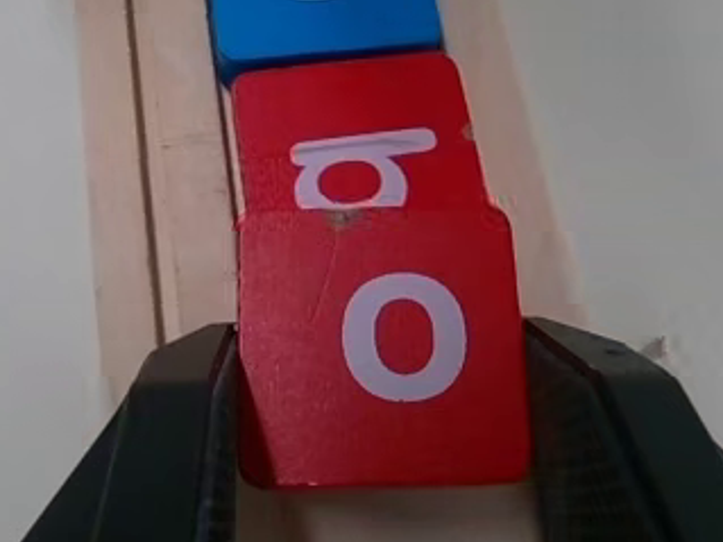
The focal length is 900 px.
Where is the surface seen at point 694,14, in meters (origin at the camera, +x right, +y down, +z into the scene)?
(0.046, -0.036, 0.128)

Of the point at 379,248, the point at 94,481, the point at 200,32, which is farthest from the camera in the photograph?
the point at 200,32

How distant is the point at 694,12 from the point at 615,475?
0.08 m

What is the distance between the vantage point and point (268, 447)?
8.4 cm

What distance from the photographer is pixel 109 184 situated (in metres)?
0.11

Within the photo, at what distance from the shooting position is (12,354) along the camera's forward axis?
0.10 m

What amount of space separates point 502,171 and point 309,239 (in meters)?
0.03

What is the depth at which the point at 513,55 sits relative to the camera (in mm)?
123

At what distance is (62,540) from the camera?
0.06m

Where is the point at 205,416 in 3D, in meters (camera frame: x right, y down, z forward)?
(-0.014, 0.013, 0.077)

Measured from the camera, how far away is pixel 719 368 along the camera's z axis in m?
0.11

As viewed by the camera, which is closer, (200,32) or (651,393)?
(651,393)

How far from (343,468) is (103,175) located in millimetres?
49

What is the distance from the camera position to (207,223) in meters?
0.10

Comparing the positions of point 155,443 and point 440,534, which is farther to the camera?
point 440,534

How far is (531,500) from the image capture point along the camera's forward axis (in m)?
0.10

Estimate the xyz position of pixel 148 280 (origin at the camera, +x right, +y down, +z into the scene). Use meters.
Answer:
(-0.025, 0.001, 0.104)

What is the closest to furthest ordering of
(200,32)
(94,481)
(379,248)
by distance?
(94,481)
(379,248)
(200,32)

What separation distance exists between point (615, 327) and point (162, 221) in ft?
0.19

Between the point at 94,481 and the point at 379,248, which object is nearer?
the point at 94,481

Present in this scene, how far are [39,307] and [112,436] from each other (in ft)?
0.12

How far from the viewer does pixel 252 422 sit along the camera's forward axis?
85mm

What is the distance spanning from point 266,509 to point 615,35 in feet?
0.26
